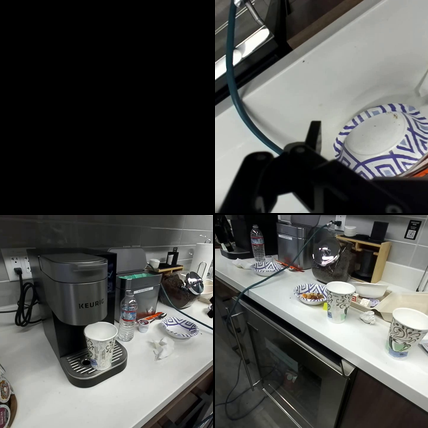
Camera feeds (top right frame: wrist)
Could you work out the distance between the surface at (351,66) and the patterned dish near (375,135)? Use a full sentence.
From the surface at (351,66) to the patterned dish near (375,135) it is 12.9 cm.
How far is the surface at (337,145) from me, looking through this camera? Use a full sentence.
The range from the camera to the surface at (337,145) is 32.7 cm.
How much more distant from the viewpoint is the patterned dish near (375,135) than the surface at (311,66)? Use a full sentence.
How much farther the patterned dish near (375,135) is than the surface at (311,66) from the camera: 7.6 cm.
